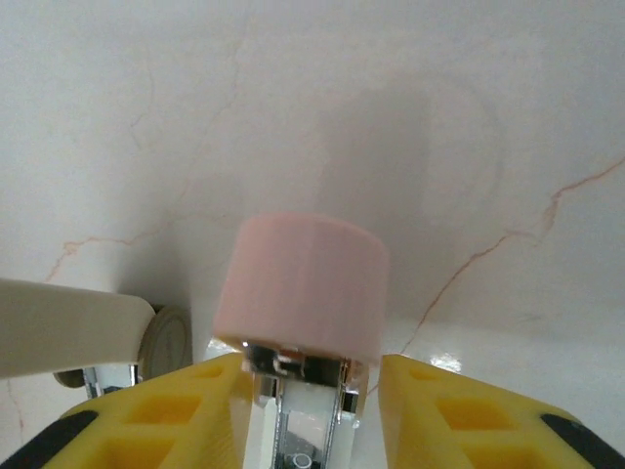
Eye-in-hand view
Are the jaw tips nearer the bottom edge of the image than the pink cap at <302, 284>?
yes

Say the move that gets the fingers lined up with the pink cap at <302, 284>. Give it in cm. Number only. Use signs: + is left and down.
+0.3, -3.3

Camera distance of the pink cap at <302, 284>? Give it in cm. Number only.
7.0

